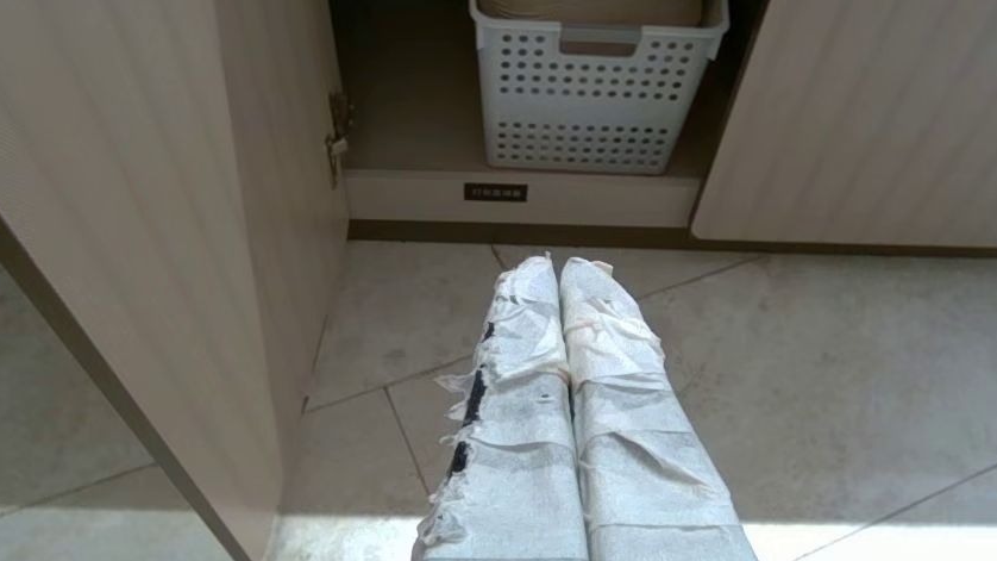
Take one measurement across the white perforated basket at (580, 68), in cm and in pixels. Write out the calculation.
True size ≈ 24.2 cm
Endpoints: (480, 80), (716, 53)
Apparent size = √((716 − 480)² + (80 − 53)²) = 238 px
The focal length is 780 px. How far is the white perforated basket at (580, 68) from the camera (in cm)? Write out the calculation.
Distance = focal length × true size / apparent size = 780 × 24.2 / 238 = 79.3 cm
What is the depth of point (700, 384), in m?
0.858
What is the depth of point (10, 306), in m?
0.888
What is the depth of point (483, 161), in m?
0.931
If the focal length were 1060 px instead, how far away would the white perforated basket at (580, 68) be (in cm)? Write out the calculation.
Distance = focal length × true size / apparent size = 1060 × 24.2 / 238 = 107.8 cm
